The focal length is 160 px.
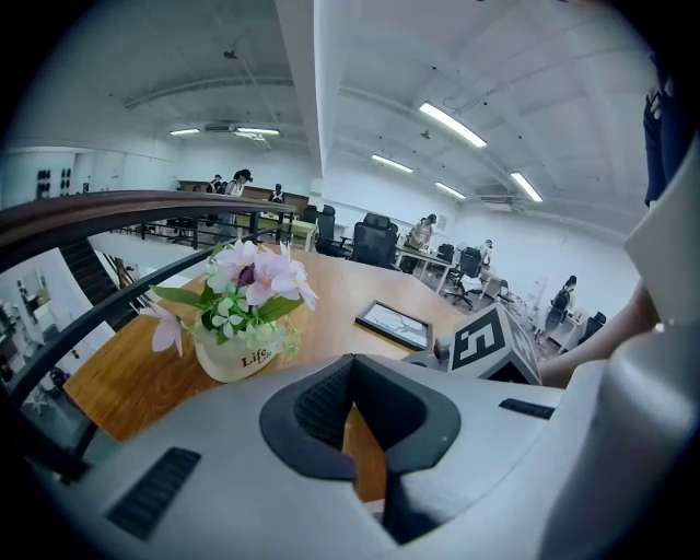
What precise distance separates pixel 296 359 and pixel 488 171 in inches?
230.49

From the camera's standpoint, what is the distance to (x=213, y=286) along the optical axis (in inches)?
5.05

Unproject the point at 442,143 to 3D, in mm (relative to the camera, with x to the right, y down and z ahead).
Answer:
(2234, -3271, 3051)

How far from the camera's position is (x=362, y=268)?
946 mm

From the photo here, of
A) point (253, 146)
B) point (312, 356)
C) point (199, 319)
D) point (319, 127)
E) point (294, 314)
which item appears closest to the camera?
point (199, 319)

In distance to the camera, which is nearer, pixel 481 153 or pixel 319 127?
pixel 319 127

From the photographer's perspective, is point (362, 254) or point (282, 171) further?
point (282, 171)

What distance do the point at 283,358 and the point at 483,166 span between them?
5677 mm

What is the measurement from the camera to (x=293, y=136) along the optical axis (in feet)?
12.837

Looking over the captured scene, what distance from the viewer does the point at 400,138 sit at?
3.403 m

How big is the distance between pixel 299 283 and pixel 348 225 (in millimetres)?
5475

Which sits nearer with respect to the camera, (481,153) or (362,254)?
(362,254)

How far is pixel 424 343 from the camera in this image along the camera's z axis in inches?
15.27

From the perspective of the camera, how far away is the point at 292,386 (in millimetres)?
63

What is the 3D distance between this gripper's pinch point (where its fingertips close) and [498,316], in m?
0.120

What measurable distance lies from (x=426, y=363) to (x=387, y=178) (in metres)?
6.073

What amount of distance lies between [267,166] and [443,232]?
21.816ft

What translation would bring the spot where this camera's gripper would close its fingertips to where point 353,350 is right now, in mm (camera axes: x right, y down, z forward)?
(-1, 95, 211)

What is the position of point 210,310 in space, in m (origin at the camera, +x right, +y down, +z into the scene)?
(-0.164, 0.038, 0.158)

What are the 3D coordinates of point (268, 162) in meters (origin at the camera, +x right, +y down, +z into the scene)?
(-2.675, -3.789, 4.433)

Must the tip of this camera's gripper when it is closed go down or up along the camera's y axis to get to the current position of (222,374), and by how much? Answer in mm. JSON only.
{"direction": "down", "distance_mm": 71}

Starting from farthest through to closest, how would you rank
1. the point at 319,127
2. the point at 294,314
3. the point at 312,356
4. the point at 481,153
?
the point at 481,153 → the point at 319,127 → the point at 294,314 → the point at 312,356

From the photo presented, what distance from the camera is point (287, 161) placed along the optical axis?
179.58 inches

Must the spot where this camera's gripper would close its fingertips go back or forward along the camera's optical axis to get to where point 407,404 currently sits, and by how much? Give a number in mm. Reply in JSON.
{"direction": "back", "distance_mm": 51}

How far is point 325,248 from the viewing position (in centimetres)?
287.4

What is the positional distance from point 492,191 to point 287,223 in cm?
624.1

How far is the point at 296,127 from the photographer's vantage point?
11.272ft
